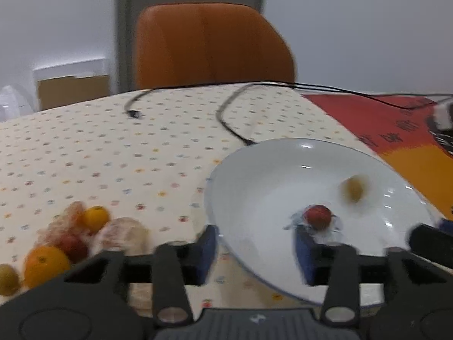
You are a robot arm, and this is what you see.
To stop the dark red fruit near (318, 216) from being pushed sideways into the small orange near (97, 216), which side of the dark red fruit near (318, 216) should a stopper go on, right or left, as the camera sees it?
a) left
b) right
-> a
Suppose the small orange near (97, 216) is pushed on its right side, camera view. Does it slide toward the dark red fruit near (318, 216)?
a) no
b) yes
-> a
